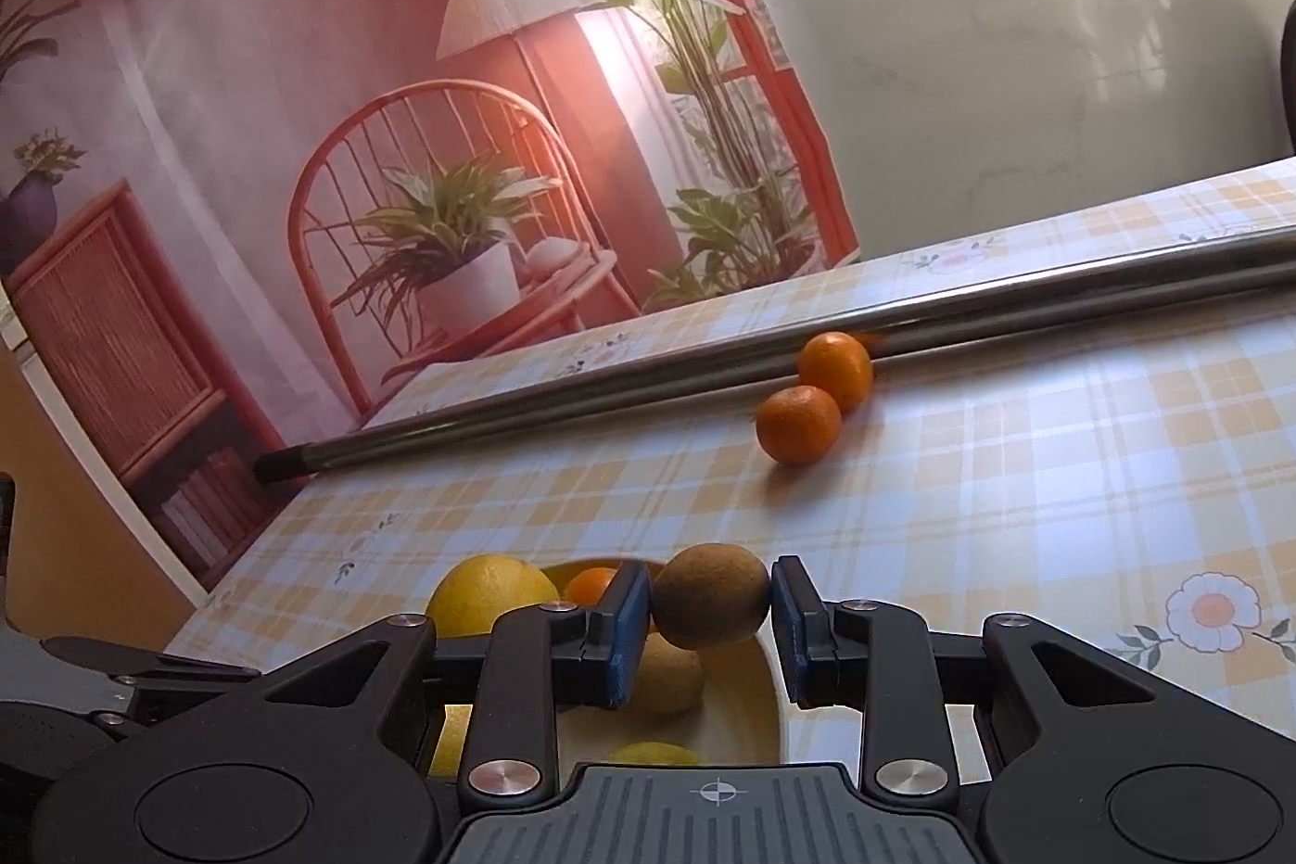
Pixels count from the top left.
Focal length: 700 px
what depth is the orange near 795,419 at 29.9 centimetres
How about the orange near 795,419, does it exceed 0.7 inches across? Yes
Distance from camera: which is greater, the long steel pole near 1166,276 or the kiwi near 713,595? The long steel pole
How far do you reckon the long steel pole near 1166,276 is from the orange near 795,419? 19.2 centimetres
